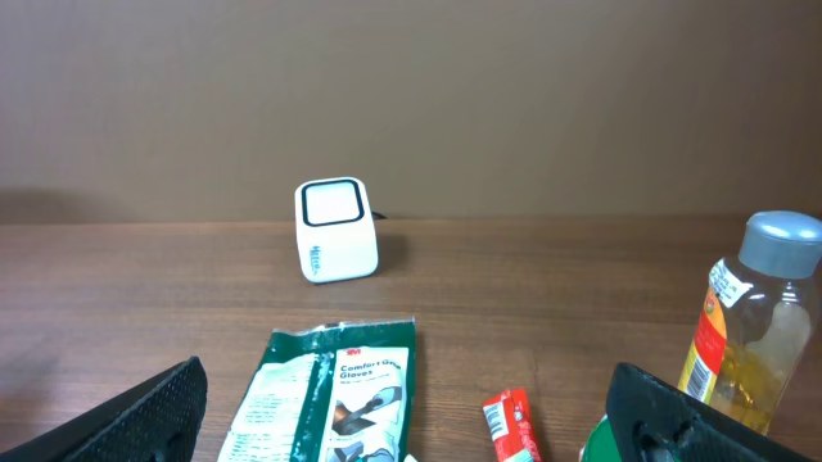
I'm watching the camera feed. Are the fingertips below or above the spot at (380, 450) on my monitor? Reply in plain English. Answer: The fingertips appear above the spot at (380, 450) in the photo.
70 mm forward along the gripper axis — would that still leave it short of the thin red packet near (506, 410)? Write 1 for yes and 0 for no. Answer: 1
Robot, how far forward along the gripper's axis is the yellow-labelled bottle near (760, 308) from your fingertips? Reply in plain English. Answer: The remaining forward travel before the fingers are even with the yellow-labelled bottle near (760, 308) is 11 cm.
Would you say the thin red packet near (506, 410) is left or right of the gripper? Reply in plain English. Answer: With respect to the fingers, the thin red packet near (506, 410) is located on the right.
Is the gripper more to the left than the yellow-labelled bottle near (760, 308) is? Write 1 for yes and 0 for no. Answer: 1
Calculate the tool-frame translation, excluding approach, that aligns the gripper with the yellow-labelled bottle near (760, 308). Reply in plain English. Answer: The in-plane displacement from the gripper axis to the yellow-labelled bottle near (760, 308) amounts to 18 cm right and 6 cm down.
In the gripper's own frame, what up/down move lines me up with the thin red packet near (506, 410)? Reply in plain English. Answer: The gripper's vertical error to the thin red packet near (506, 410), expressed in its own frame, is 16 cm down.
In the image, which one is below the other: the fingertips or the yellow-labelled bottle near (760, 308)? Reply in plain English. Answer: In the image, the fingertips are below the yellow-labelled bottle near (760, 308).
